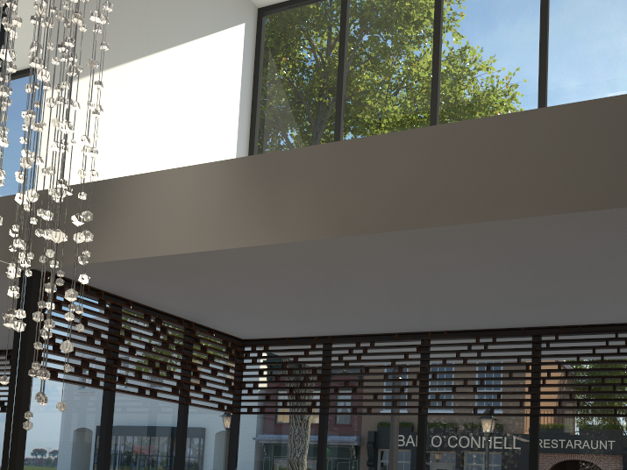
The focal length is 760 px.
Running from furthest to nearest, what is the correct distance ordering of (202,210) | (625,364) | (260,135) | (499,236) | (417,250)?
(260,135) > (625,364) > (202,210) > (417,250) > (499,236)

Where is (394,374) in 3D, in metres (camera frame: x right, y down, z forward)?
(0.64, 1.09, 5.88)

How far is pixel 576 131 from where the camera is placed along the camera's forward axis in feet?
11.2

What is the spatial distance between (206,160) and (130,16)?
1208 millimetres

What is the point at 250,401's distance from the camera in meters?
6.38

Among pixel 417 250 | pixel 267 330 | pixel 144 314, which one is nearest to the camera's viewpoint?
pixel 417 250

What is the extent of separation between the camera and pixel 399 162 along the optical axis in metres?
3.78

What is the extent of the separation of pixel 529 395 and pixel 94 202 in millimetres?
3240

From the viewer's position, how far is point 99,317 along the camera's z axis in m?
5.26

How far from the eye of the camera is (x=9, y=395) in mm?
4504

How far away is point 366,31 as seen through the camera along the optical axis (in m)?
7.05

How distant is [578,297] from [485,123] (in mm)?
1551

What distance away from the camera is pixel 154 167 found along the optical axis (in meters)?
6.02

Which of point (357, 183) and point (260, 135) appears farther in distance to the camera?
point (260, 135)

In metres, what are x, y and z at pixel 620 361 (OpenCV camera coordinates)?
(2.13, 0.86, 5.09)

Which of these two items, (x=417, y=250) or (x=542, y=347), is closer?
(x=417, y=250)

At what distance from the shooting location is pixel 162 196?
14.6 ft

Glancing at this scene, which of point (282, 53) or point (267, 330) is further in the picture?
point (282, 53)

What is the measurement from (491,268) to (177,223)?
174cm

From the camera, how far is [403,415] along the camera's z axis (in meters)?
5.72

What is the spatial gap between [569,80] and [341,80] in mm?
1953

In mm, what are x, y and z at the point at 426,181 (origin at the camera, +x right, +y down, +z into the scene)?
(535, -245, 3685)

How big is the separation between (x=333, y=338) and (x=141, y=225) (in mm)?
2307
